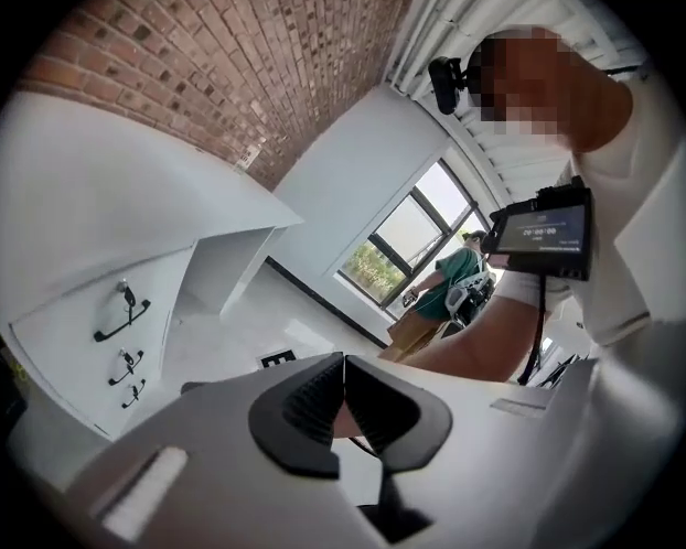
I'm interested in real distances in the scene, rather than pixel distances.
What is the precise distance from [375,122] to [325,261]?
1.848 metres

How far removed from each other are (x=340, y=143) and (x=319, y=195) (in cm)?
68.0

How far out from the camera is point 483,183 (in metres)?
1.793

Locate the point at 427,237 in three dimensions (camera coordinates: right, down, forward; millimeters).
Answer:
(1277, -562, 2335)

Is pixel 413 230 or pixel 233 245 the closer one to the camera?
pixel 233 245

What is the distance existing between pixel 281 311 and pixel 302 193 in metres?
1.339

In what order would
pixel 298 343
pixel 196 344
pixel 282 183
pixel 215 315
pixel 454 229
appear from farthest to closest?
pixel 454 229, pixel 282 183, pixel 298 343, pixel 215 315, pixel 196 344

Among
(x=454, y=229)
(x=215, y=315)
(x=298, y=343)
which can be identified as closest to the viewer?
(x=215, y=315)

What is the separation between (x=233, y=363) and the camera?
0.747 meters

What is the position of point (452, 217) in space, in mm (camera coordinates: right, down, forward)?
(1708, -889, 2249)

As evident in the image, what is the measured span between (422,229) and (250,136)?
7.650 feet

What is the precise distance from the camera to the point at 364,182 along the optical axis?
180.8 cm

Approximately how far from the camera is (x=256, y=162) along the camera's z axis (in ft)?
3.584

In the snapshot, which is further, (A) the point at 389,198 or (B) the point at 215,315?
(A) the point at 389,198

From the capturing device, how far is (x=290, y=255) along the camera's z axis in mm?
1990

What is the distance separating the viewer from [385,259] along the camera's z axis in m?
2.377

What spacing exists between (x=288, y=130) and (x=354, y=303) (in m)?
2.052

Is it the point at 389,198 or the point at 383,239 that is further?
the point at 383,239

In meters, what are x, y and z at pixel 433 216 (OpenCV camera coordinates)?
(1.345, -0.860, 2.214)

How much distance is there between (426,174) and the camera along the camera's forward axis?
2.037 m

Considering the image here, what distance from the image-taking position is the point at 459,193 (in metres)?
2.143

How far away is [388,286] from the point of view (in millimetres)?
2511

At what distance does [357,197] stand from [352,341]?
1.749 metres
